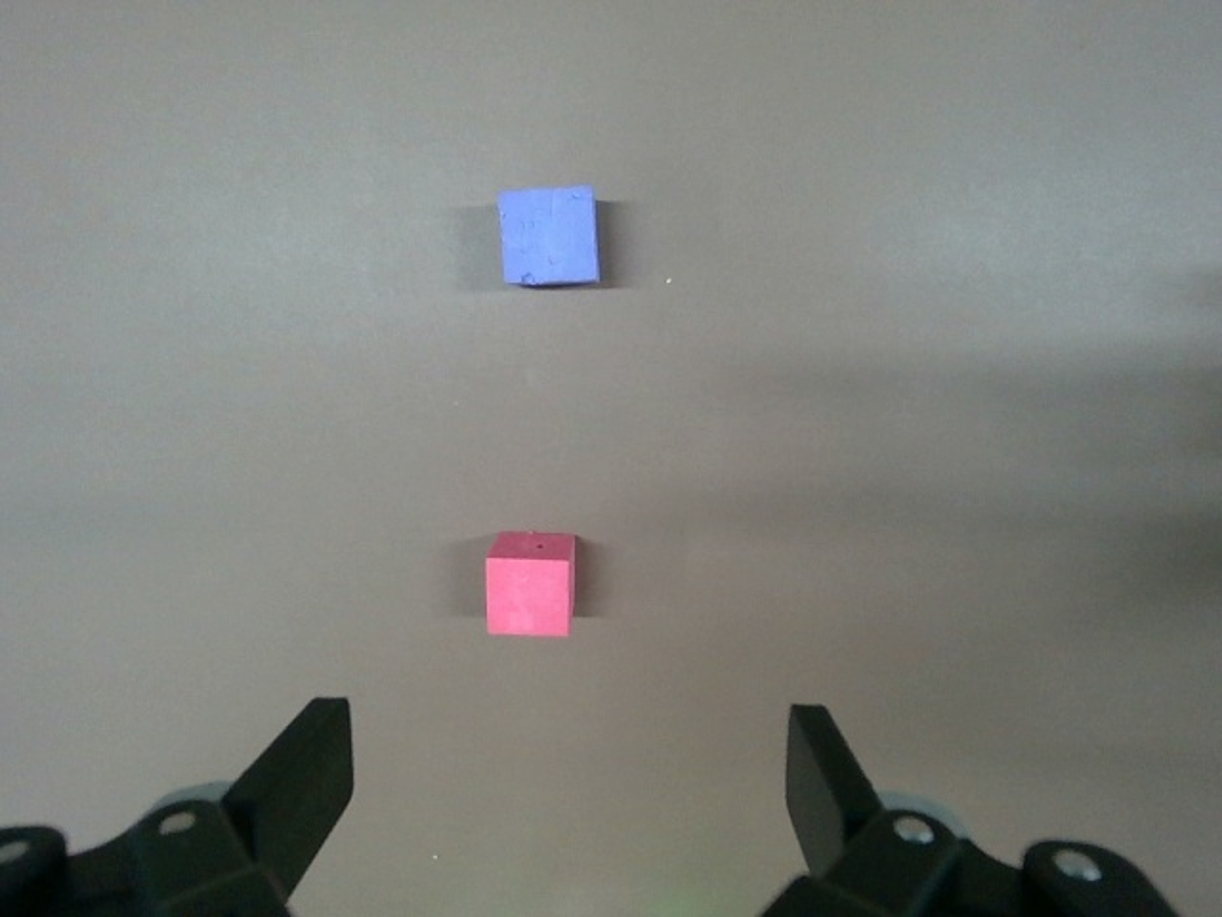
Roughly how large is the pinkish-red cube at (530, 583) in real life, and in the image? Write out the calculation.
True size ≈ 7.9 cm
Edge pixels: (529, 635), (532, 531)
Size in pixels = √((532 − 529)² + (635 − 531)²) = 104 px
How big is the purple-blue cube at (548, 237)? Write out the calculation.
True size ≈ 6.2 cm
Edge pixels: (546, 189), (551, 288)
Size in pixels = √((551 − 546)² + (288 − 189)²) = 99 px
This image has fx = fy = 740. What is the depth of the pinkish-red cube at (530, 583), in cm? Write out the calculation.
Distance from the camera = focal length × true size ÷ size in pixels = 740 × 7.9 ÷ 104 = 56.2 cm
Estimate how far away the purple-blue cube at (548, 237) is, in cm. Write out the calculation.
Distance from the camera = focal length × true size ÷ size in pixels = 740 × 6.2 ÷ 99 = 46.3 cm
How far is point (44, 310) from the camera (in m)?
0.552
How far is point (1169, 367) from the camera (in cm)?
55.0
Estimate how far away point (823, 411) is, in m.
0.562
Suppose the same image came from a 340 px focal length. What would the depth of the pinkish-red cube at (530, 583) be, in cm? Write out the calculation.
Distance from the camera = focal length × true size ÷ size in pixels = 340 × 7.9 ÷ 104 = 25.8 cm
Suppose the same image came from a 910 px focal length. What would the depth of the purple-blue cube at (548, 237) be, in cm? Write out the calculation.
Distance from the camera = focal length × true size ÷ size in pixels = 910 × 6.2 ÷ 99 = 57.0 cm
